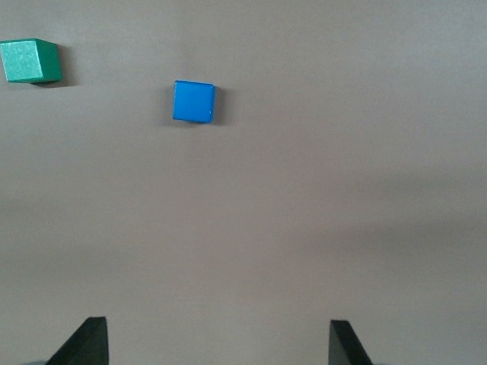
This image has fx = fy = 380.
- If the blue block near (193, 101) is going to bump into the green block near (29, 60) by moving sideways, it has to move which way in the picture, left or right? Format: JSON
- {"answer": "left"}
- If a text caption were centered exactly between the blue block near (193, 101) and the green block near (29, 60), on which side of the caption would the green block near (29, 60) be: left or right? Format: JSON
- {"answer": "left"}
